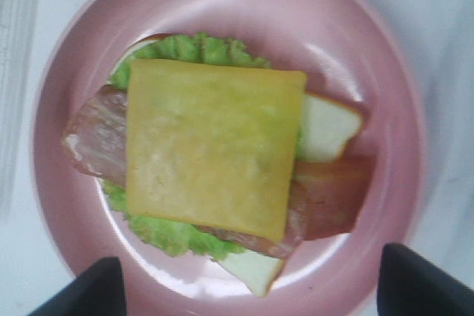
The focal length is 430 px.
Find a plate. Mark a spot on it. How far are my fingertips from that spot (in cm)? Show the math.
Where the fingertips would meet: at (243, 280), depth ≈ 12.0 cm
Plate: at (314, 27), depth ≈ 21.0 cm
Ahead = object depth - fingertip depth = 21.0 - 12.0 = 9.0 cm
Right of the fingertips ≈ 3.5 cm
Down from the fingertips ≈ -10.0 cm
Straight-line distance = √(ahead² + right² + down²) = √(9.0² + 3.5² + (-10.0)²) = 13.9 cm
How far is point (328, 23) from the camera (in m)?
0.20
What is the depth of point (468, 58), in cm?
20.4
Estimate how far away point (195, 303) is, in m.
0.25
